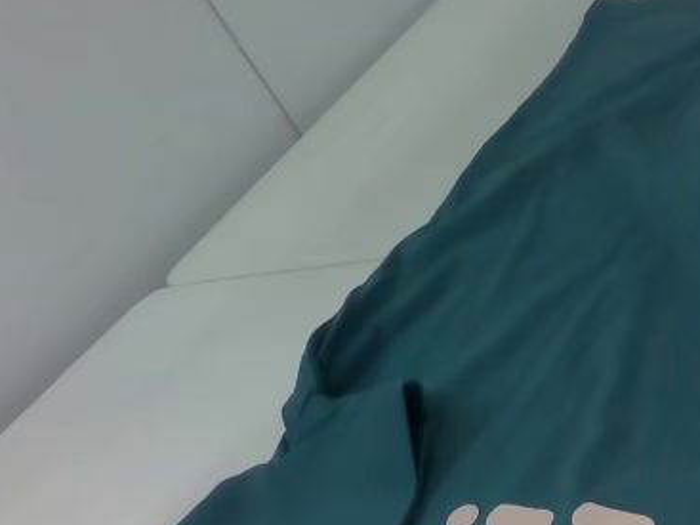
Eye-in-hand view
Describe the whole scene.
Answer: A dark teal cloth with soft wrinkles and a fold lies against a smooth, whitish surface. A grey panelled area with a thin dark line fills the upper left, and a few pale, rounded shapes show along the bottom edge.
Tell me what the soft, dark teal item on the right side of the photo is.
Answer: It is a piece of fabric, possibly a garment, with a folded edge.
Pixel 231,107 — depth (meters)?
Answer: 1.023 meters
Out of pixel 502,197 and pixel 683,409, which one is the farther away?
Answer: pixel 502,197
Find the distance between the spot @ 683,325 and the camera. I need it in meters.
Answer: 0.459 meters
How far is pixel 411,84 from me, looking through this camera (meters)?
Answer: 0.970 meters
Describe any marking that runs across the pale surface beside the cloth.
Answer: A thin, straight seam line crosses the pale surface.
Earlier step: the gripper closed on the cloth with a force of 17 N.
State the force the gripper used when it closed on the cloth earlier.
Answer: The gripper closed on the cloth with a force of 17 N.
